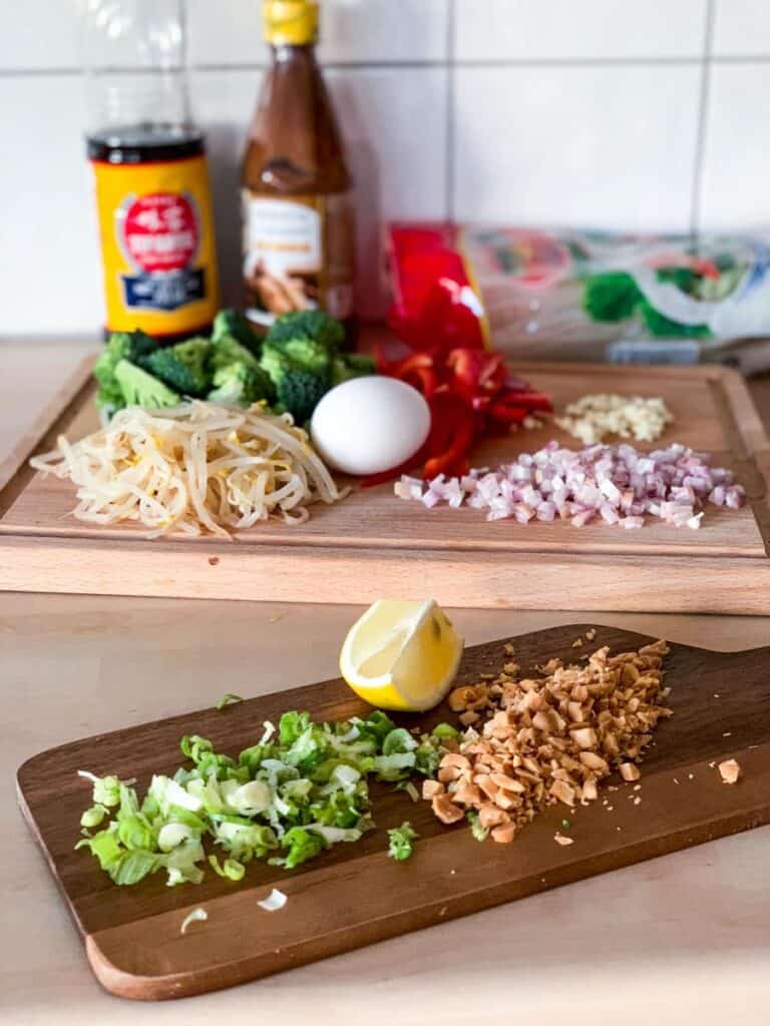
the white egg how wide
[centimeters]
5.8
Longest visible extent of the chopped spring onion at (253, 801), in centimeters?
13.5
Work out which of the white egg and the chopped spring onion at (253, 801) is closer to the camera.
chopped spring onion
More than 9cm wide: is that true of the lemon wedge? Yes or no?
no
